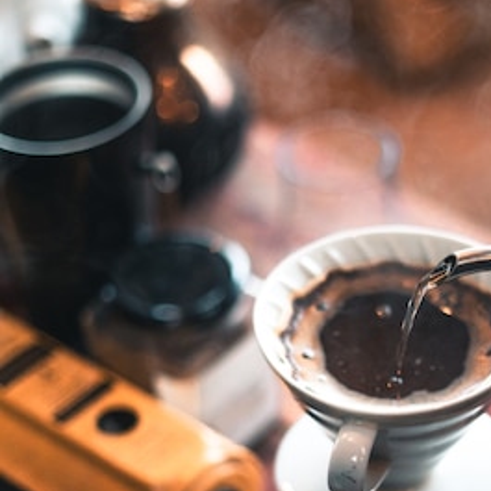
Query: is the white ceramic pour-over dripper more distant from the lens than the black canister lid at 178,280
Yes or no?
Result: No
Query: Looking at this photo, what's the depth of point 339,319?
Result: Roughly 876 mm
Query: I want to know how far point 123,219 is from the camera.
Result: Roughly 1058 mm
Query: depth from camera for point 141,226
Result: Roughly 1074 mm
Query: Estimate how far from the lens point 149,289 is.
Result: Roughly 1024 mm
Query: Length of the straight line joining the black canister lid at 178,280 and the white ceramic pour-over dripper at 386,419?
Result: Roughly 257 mm
